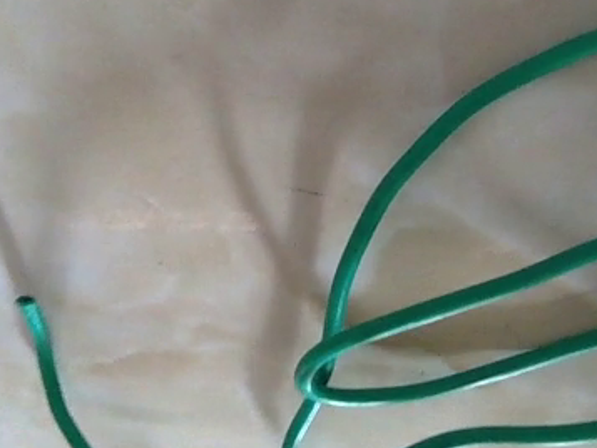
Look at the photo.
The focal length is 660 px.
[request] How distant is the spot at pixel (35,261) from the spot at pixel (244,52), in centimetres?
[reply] 5.5
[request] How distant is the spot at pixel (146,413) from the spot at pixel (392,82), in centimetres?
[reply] 7.9
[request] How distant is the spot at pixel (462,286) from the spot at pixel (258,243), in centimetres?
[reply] 3.4
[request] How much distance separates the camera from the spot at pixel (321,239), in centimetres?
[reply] 10.7
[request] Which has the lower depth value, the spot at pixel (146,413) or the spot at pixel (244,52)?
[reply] spot at pixel (244,52)
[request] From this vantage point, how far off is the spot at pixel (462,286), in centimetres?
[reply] 10.5
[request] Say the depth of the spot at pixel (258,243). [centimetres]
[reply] 10.9
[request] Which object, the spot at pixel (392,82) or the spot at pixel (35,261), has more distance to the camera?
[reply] spot at pixel (35,261)
